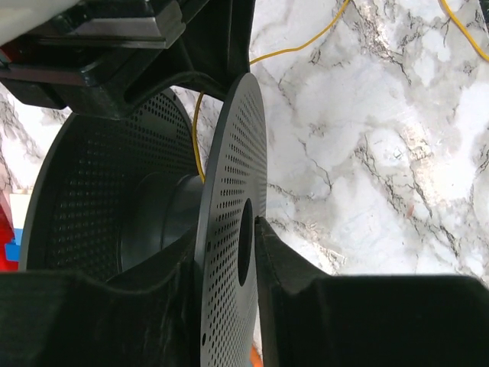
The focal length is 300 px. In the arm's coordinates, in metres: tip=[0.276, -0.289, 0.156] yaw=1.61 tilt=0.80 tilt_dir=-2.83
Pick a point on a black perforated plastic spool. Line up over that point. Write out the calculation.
Black perforated plastic spool: pixel (99, 158)
Where the gripper would land: (233, 224)
Gap right in the image ≈ -0.062 m
Gap up in the image ≈ 0.033 m
Image right, in the arm's axes = (cos(yaw), sin(yaw)) = (cos(1.61), sin(1.61)) = (-0.039, 0.999)
Image up, in the arm's axes = (-sin(yaw), cos(yaw)) = (-0.999, -0.039)
Move = gap right × image right + gap up × image up = -0.062 × (-0.039, 0.999) + 0.033 × (-0.999, -0.039) = (-0.031, -0.063) m
Target = tip + move = (0.276, -0.289) + (-0.031, -0.063) = (0.245, -0.352) m
Distance to move = √((-0.031)² + (-0.063)²) = 0.070 m
Lined up before the move (within 0.02 m)? 0.070 ≥ 0.02, so no
